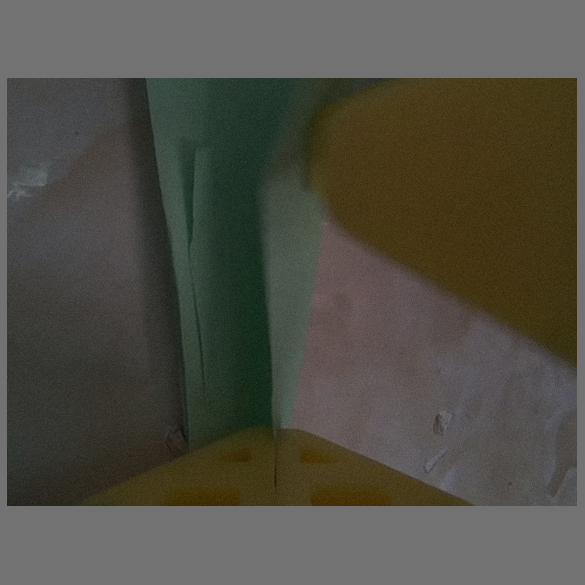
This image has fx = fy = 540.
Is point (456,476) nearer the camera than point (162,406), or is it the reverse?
Point (162,406).
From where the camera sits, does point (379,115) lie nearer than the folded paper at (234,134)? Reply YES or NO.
YES.
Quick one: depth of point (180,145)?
8.2 centimeters.
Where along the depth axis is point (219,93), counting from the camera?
8.4 centimeters.
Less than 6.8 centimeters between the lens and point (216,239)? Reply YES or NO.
NO.
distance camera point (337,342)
11.5 centimeters.
